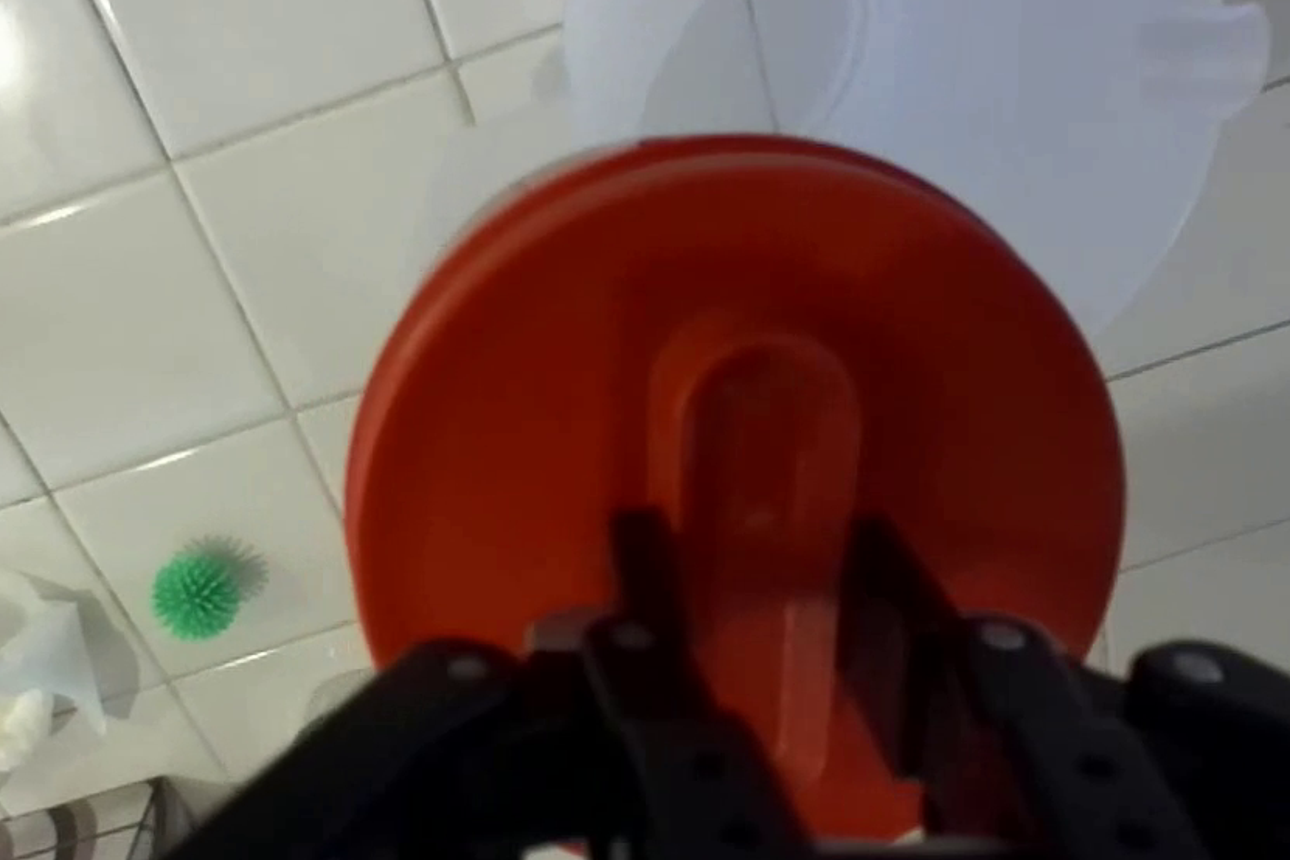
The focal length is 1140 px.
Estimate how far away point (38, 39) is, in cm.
40.3
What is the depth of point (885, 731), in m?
0.146
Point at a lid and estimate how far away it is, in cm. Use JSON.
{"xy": [736, 339], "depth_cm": 15.4}
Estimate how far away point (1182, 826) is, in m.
0.090
